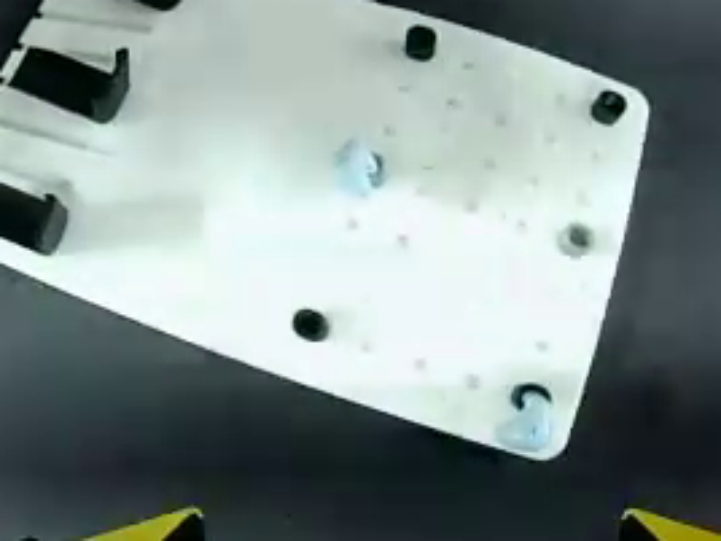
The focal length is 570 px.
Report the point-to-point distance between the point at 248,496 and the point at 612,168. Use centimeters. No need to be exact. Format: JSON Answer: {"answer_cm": 19}
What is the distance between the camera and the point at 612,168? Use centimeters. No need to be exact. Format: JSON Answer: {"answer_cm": 21}
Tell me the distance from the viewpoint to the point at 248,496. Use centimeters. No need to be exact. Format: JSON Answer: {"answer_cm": 20}
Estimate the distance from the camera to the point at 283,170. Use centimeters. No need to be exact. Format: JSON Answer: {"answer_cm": 21}
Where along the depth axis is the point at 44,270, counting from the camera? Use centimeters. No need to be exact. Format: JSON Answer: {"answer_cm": 21}
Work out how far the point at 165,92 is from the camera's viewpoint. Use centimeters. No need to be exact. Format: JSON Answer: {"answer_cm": 22}
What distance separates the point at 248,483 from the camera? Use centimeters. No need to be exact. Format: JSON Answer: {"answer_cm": 20}
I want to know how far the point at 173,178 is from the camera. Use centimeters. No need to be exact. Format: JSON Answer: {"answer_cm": 22}
